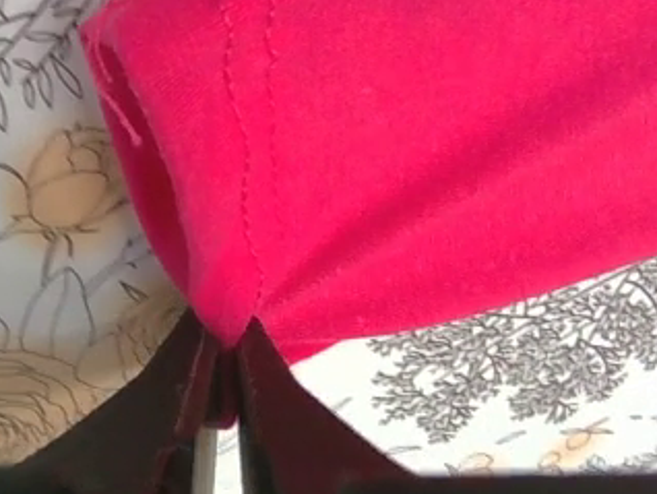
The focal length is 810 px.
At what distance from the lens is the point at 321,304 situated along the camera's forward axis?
0.147 metres

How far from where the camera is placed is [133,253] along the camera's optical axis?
0.135 metres

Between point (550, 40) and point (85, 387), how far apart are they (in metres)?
0.102

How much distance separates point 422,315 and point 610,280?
51 millimetres

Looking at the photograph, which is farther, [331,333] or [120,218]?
[331,333]

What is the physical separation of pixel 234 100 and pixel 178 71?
0.035 ft

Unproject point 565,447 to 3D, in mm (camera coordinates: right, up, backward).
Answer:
(61, -52, -220)

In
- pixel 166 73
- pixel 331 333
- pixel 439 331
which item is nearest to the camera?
pixel 166 73

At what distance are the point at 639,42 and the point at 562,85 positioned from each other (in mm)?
15

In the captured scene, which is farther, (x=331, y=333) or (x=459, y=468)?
(x=459, y=468)

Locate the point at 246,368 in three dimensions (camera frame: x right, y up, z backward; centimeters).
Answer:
(-1.1, -1.7, -11.1)

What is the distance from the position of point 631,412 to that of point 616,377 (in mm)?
18

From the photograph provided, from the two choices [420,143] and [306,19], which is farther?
[420,143]

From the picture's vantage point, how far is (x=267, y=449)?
0.274 feet

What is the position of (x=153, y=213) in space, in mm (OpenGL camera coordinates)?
(-27, 5, -123)

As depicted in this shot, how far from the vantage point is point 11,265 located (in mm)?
128

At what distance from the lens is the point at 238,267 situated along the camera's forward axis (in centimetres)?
13.1

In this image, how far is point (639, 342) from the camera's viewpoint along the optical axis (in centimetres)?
20.4

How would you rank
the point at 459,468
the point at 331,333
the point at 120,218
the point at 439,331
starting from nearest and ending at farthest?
1. the point at 120,218
2. the point at 331,333
3. the point at 439,331
4. the point at 459,468

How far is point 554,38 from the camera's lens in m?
0.137

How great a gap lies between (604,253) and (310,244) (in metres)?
0.064

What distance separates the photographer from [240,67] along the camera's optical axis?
114mm

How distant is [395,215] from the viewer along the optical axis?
14.3 cm
